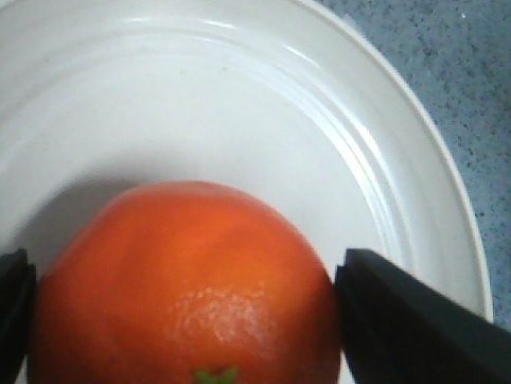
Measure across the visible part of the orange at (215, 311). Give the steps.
Real size ≈ 6.0 cm
Opposite edges: (35, 311), (336, 311)
Size in pixels = 336 − 35 = 301 px
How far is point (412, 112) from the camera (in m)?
0.184
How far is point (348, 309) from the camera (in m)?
0.104
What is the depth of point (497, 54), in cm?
25.5
